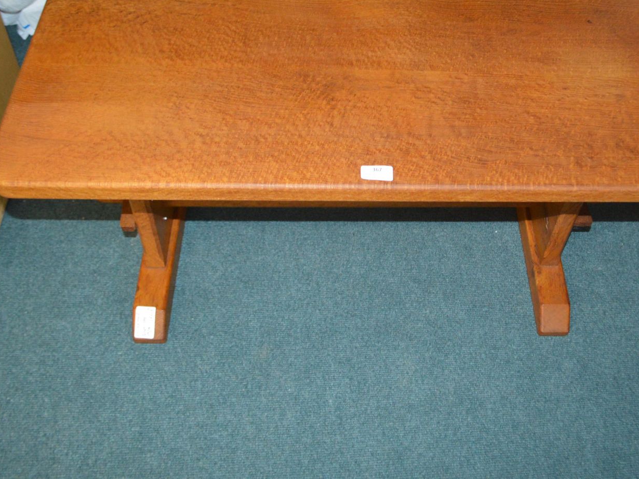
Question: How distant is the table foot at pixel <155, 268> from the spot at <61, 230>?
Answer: 19.9 cm

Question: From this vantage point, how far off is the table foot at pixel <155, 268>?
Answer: 164.4 cm

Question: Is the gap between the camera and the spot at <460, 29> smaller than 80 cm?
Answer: No

